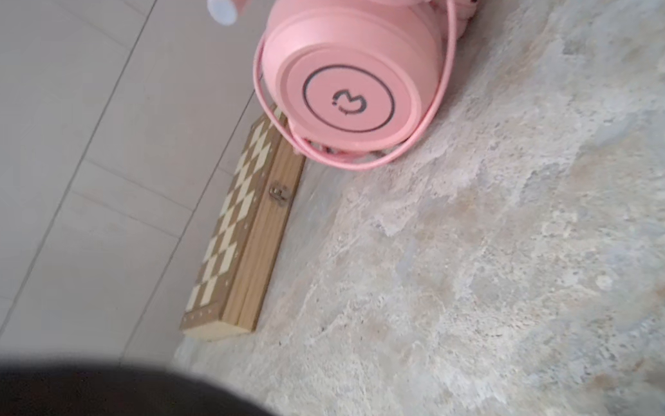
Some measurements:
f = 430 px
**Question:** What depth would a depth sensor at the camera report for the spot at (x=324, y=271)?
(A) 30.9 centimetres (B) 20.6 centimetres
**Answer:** A

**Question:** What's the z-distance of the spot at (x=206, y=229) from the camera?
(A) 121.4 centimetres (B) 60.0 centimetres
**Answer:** B

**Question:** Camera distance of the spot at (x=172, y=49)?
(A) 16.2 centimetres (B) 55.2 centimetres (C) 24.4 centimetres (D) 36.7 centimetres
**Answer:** B

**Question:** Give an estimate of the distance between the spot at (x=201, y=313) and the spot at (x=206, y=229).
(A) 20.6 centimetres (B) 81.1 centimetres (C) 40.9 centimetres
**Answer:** A

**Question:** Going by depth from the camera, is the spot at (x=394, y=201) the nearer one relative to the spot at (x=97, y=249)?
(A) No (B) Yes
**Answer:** B

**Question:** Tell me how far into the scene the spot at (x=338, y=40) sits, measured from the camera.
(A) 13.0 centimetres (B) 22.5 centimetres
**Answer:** B

